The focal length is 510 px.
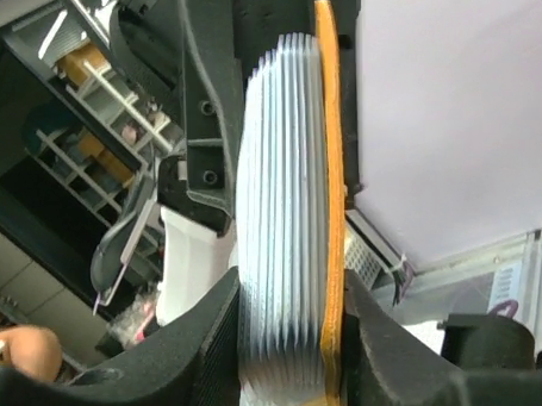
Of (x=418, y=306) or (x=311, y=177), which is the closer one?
(x=311, y=177)

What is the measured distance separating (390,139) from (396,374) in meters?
0.643

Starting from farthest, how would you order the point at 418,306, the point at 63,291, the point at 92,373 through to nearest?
1. the point at 63,291
2. the point at 418,306
3. the point at 92,373

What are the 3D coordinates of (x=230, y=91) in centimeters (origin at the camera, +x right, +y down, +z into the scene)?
(-1.4, -3.9, 18.3)

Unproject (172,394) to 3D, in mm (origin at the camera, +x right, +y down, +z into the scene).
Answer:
(-12, 23, 62)

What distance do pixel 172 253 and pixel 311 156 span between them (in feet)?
1.045

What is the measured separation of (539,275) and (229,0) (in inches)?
21.73

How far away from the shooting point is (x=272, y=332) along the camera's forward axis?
0.370 feet

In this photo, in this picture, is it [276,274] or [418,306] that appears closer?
[276,274]

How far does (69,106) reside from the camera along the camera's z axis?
4.386 meters

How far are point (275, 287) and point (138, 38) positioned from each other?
0.237 meters

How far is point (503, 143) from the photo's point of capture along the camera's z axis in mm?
615

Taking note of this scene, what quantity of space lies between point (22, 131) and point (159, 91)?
4654 mm

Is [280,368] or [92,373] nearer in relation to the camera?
[92,373]

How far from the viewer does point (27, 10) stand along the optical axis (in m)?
4.189

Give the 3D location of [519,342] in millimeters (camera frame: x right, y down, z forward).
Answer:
(199, 111, 390)

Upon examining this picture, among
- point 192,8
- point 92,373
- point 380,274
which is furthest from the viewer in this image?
point 380,274

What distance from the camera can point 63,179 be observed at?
181.10 inches

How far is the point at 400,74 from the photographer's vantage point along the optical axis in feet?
2.042

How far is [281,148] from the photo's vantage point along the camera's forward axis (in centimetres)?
12.8

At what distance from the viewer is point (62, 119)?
4.556 m

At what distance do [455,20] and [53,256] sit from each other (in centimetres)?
402.6

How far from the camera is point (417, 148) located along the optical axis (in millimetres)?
678
